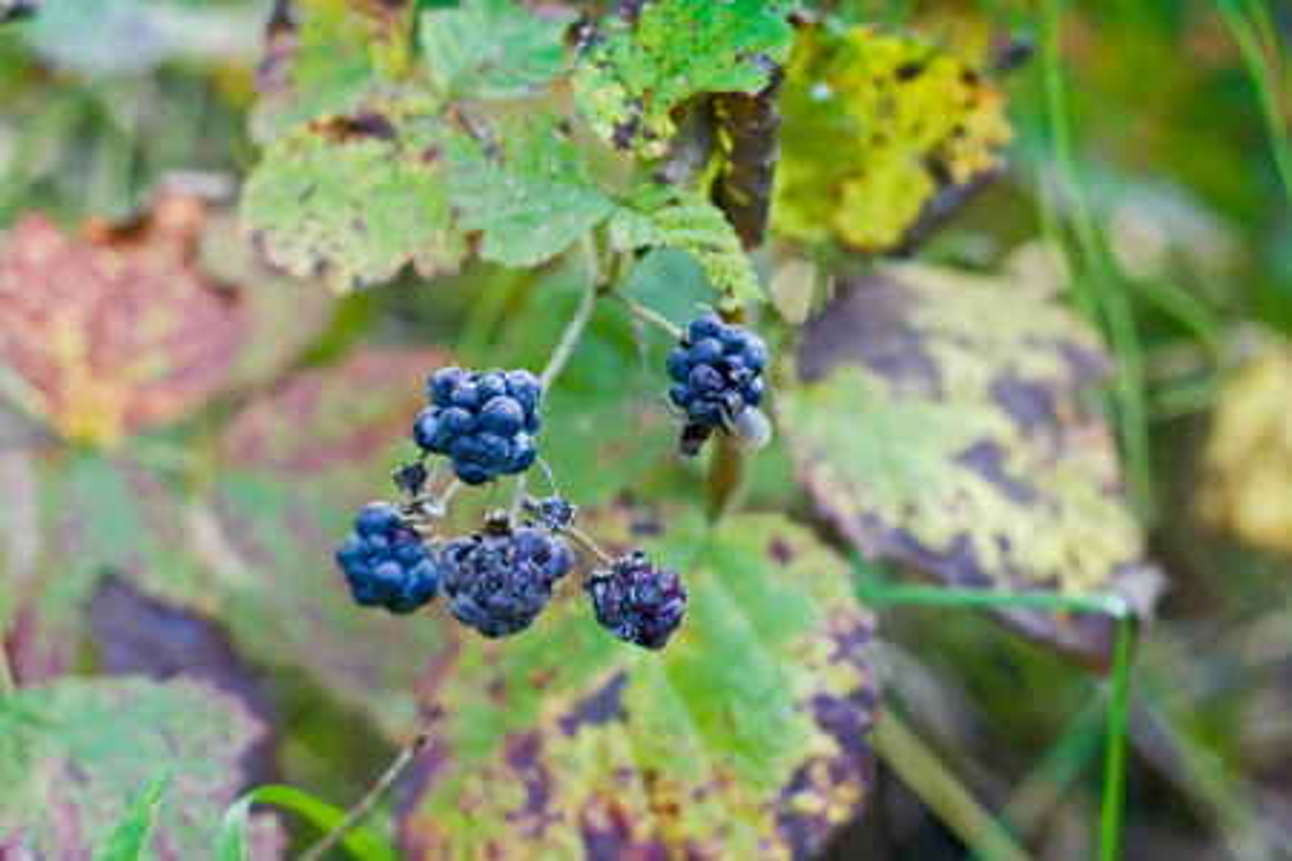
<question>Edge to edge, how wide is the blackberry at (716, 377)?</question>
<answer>around 1.0 cm</answer>
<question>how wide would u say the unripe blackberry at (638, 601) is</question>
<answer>around 1.1 cm</answer>
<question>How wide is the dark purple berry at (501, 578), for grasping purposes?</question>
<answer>around 1.4 cm</answer>
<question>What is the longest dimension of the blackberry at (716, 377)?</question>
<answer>around 1.5 cm</answer>
